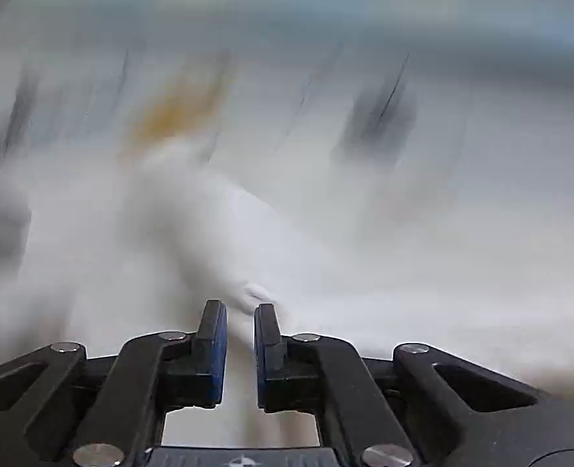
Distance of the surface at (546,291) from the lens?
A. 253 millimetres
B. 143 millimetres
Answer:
A. 253 millimetres
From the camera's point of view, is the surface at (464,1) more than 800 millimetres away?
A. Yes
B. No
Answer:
B. No
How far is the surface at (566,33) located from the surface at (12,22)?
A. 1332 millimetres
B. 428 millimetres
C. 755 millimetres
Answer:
C. 755 millimetres
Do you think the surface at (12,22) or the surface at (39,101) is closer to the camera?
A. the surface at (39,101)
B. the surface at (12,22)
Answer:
A. the surface at (39,101)
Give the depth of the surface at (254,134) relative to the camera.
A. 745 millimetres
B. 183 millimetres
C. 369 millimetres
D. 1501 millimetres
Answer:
C. 369 millimetres
